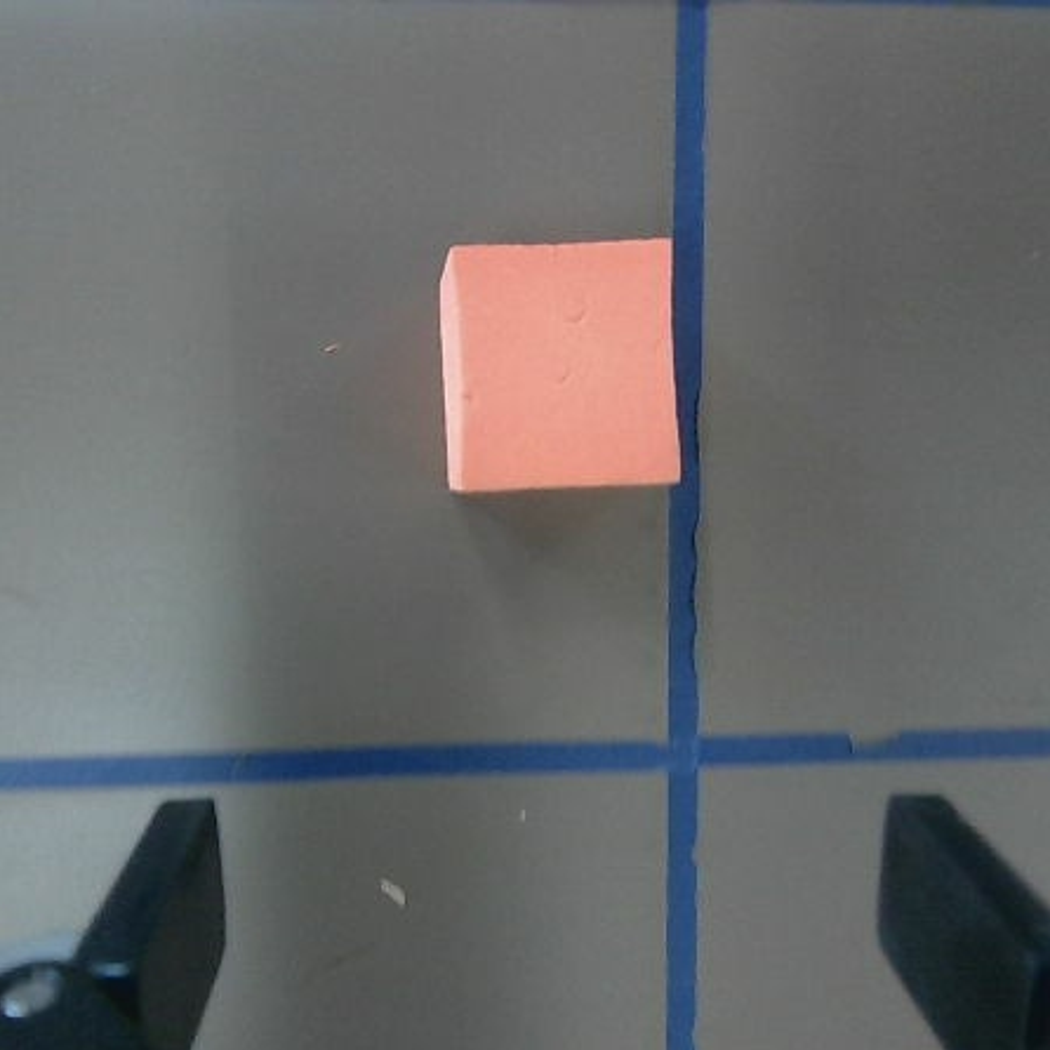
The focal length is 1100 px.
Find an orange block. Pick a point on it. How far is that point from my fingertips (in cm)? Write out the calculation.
Where the fingertips would meet: pixel (548, 828), depth ≈ 15.9 cm
Orange block: pixel (552, 328), depth ≈ 28.6 cm
Ahead = object depth - fingertip depth = 28.6 - 15.9 = 12.7 cm
Right of the fingertips ≈ 1.0 cm
Down from the fingertips ≈ -9.9 cm
Distance = sqrt(ahead^2 + right^2 + down^2) = sqrt(12.7^2 + 1.0^2 + (-9.9)^2) = 16.1 cm
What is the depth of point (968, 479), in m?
0.357
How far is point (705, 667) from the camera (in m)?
0.356
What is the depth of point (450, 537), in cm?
35.0
